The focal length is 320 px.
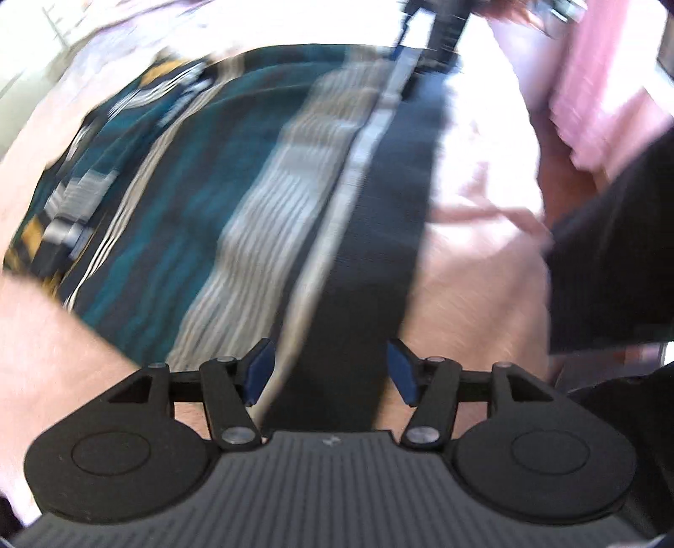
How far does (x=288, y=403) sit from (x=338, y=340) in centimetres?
4.7

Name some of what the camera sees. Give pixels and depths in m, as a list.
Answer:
- sweater (236,202): 0.240 m

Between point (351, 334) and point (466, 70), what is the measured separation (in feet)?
1.043

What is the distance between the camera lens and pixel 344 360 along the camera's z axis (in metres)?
0.172

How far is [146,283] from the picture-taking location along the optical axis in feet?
0.747

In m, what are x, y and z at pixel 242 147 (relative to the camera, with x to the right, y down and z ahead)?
(-0.088, -0.117, 0.267)

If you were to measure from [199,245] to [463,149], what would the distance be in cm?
22.7

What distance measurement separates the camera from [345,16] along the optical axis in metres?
0.397

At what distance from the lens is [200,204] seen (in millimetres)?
249

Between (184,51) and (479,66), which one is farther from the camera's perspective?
(184,51)

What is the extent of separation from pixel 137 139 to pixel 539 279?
18.29 inches

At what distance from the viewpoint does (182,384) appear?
0.282ft

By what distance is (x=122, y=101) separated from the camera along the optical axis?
0.404 m

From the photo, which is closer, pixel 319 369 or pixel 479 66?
pixel 319 369

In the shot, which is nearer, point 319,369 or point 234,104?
point 319,369

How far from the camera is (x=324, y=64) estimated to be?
304mm

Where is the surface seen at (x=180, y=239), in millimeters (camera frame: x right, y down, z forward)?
(-131, -28, 238)

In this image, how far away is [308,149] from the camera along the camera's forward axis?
250mm
